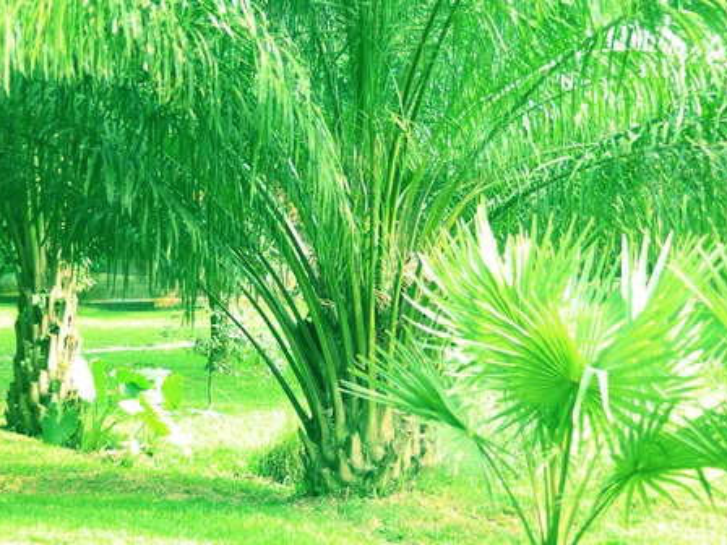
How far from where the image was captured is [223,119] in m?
5.99

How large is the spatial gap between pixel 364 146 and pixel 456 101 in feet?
2.28

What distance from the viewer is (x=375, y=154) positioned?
298 inches

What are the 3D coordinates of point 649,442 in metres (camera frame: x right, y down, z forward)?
(1.03, 0.61, 4.14)

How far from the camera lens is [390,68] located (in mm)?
7628

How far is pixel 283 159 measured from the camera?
253 inches

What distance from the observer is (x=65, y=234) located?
690 centimetres

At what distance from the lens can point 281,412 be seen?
14503mm

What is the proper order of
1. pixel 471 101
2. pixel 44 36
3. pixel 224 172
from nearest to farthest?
pixel 44 36 < pixel 224 172 < pixel 471 101

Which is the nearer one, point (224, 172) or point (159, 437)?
point (224, 172)

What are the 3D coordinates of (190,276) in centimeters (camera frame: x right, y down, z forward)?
(-98, 2, 651)

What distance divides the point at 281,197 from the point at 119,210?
4.26ft

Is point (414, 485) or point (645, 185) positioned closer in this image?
point (645, 185)

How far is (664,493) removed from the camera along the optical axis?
411 centimetres

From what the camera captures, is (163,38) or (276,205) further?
(276,205)

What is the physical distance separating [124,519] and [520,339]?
412cm

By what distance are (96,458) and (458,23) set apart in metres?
5.57

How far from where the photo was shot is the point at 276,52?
5712 millimetres

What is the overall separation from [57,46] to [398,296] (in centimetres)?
380

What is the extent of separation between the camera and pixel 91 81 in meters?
6.13

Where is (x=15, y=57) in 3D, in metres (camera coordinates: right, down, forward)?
(-1.34, -0.83, 4.44)

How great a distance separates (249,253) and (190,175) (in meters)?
1.10

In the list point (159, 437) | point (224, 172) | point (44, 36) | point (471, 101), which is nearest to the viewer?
point (44, 36)
